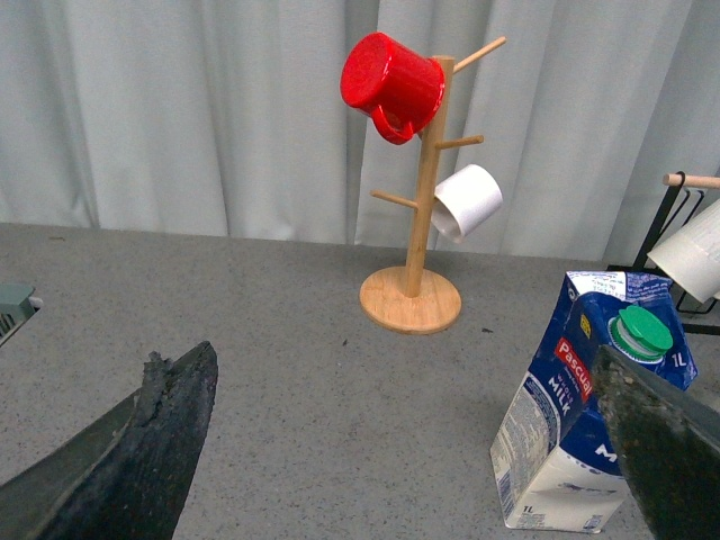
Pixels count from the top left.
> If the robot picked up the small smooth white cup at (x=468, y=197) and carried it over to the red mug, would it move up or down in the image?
Up
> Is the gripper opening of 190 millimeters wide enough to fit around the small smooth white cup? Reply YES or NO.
YES
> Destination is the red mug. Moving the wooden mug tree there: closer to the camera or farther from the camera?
Closer
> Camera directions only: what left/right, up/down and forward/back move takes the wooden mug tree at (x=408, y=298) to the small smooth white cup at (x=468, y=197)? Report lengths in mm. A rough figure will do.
58 millimeters right, 115 millimeters up and 73 millimeters back
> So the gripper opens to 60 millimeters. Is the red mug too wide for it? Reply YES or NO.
YES
